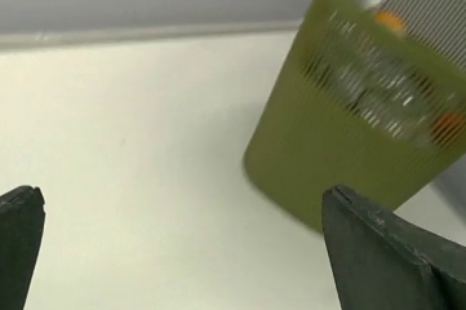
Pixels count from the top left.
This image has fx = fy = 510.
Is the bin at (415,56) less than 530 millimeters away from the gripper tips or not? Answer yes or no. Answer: Yes
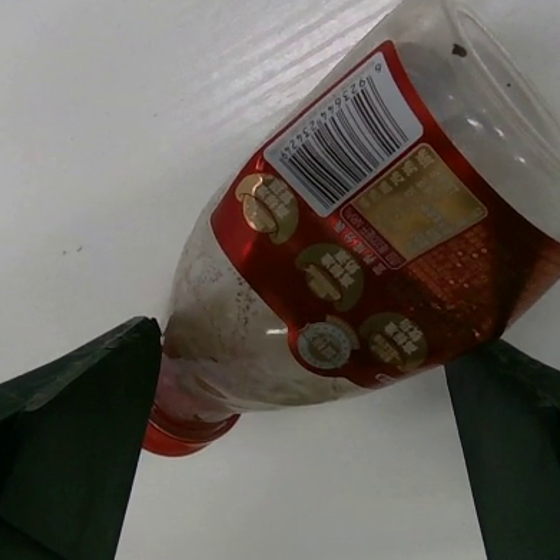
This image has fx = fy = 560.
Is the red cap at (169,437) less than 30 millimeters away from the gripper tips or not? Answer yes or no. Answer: No
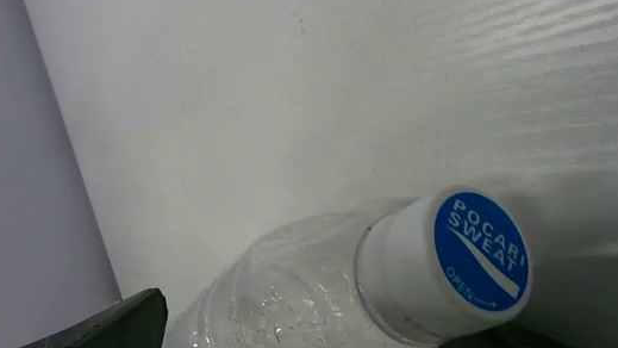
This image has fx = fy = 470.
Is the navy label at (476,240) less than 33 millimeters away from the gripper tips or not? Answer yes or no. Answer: No
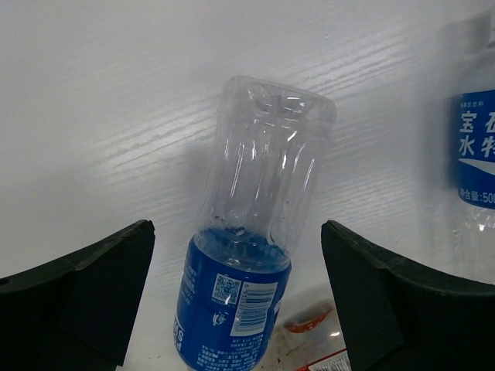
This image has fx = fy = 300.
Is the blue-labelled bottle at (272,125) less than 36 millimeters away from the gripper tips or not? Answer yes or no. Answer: No
